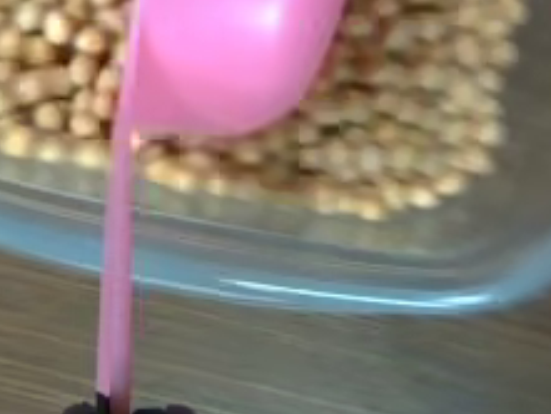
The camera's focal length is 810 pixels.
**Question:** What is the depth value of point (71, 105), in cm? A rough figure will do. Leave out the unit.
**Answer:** 16

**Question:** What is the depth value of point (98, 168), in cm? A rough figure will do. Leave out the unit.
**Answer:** 16

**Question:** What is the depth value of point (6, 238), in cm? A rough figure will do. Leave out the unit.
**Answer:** 14

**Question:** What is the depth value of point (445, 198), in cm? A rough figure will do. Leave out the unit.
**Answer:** 18

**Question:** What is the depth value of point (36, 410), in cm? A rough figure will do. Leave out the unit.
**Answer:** 21

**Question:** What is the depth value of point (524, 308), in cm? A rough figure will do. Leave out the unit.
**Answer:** 25

